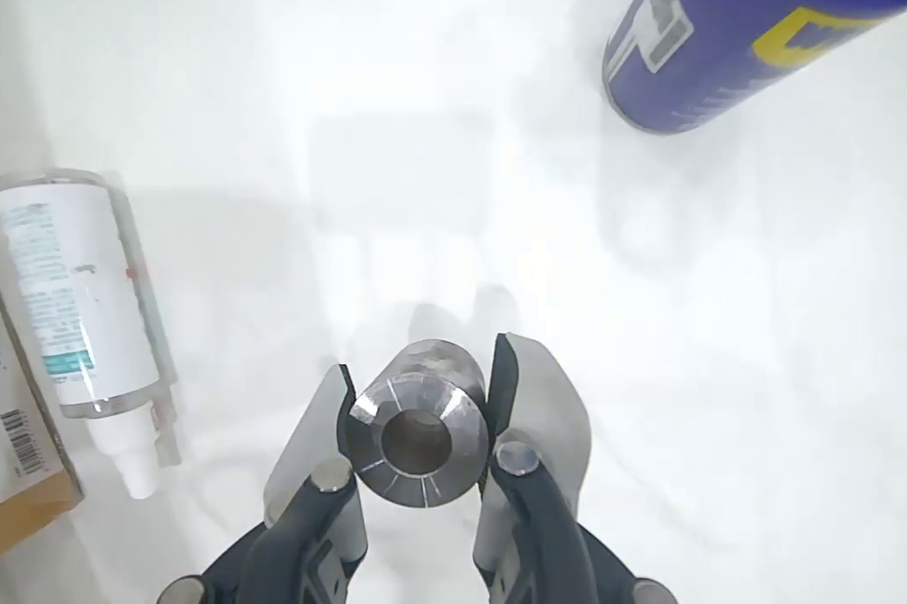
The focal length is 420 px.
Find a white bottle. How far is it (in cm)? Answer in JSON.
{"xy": [80, 298], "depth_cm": 15.7}
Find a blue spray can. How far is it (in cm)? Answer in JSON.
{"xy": [744, 22], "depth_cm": 6.9}
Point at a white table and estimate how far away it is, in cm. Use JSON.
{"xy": [450, 67], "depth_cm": 14.4}
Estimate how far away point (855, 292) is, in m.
0.143
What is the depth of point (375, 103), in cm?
15.1
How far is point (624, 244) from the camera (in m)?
0.151
